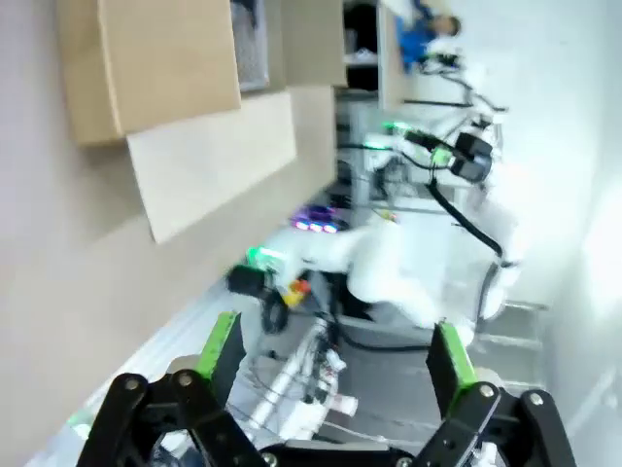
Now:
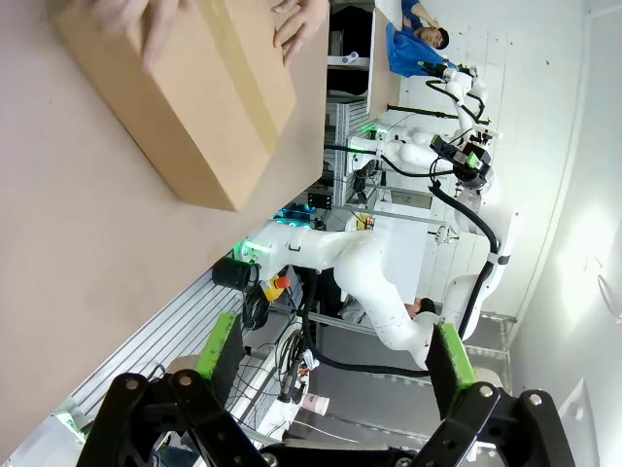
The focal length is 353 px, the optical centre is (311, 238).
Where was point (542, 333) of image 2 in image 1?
[573, 321]
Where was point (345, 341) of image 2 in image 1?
[375, 338]
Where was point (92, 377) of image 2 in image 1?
hidden
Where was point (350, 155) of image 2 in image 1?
[366, 152]
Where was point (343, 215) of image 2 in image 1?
[364, 213]
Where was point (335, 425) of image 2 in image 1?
[369, 426]
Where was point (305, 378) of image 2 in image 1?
[332, 380]
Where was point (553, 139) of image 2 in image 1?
[573, 122]
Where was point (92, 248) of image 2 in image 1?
[94, 268]
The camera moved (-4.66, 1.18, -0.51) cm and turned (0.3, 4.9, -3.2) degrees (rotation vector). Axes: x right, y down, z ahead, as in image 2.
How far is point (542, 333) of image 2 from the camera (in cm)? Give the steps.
In image 1: (573, 321)
Lens distortion: too large to triangulate
Depth by eye: about 277.8 cm
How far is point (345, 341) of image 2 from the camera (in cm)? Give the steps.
In image 1: (375, 338)
Lens distortion: small
Without the rotation = (375, 338) rotated by (-0.3, -4.9, 3.2) degrees = (339, 341)
Parallax in x = 339 - 345 = -6 px, too small to triangulate
Depth by eye: about 308.8 cm
